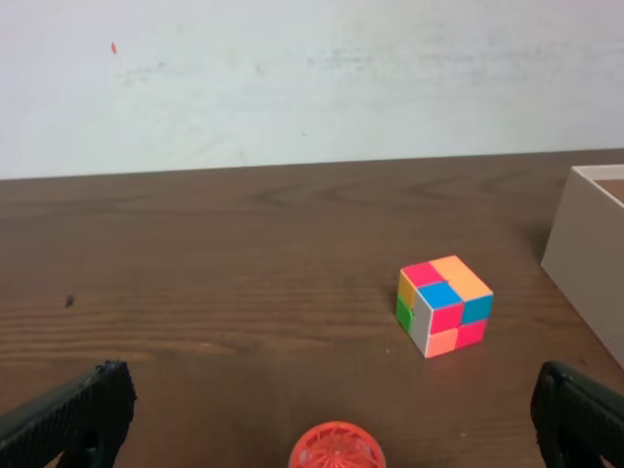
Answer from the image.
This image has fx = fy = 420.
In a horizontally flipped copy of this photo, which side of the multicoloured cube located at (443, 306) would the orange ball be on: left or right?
right

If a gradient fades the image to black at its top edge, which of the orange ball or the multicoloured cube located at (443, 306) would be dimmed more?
the multicoloured cube

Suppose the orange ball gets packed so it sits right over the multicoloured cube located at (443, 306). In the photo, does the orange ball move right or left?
right

